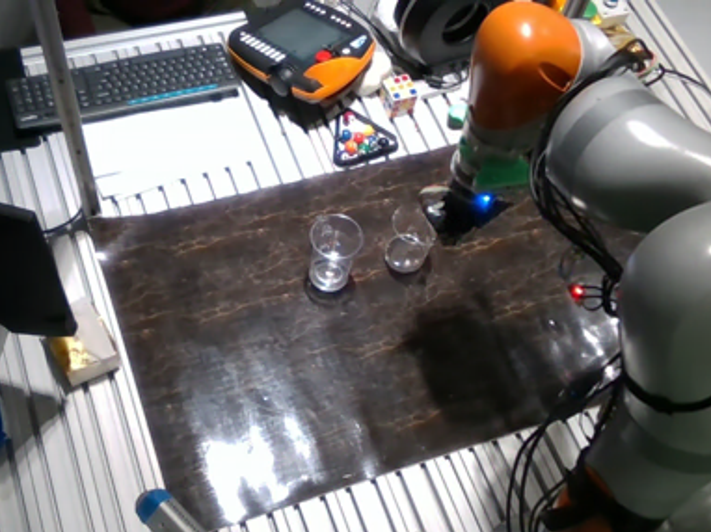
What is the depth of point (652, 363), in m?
0.764
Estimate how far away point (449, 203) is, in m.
1.236
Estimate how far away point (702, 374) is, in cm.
75.2
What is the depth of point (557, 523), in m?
0.978
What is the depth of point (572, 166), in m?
0.866
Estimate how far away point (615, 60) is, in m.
0.979
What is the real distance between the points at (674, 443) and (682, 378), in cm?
11.0
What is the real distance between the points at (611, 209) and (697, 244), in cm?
15.0
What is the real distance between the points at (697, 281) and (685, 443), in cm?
20.8
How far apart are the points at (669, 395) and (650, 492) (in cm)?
14.6
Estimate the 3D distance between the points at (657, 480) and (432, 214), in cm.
53.0
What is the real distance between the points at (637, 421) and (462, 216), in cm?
49.1
